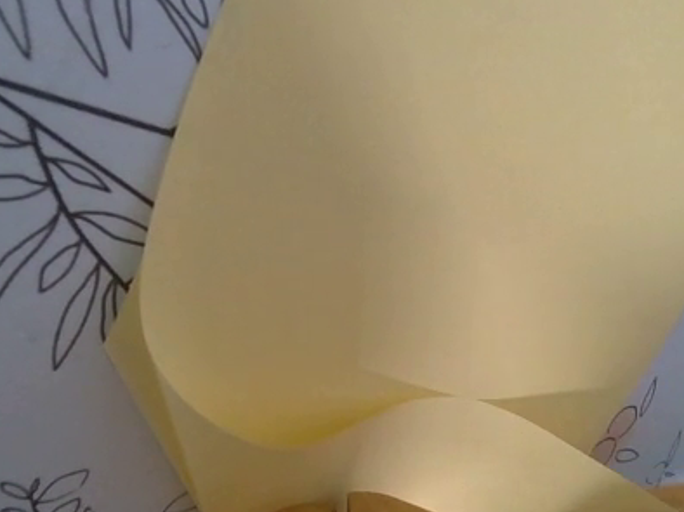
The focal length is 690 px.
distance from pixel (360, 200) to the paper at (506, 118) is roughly 2.1 cm
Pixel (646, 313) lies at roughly 11.8 cm from the camera.
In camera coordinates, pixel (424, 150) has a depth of 7.4 cm.
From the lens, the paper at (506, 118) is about 7.9 cm away.
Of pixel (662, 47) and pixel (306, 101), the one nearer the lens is pixel (306, 101).
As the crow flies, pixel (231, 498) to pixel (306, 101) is 4.7 cm.
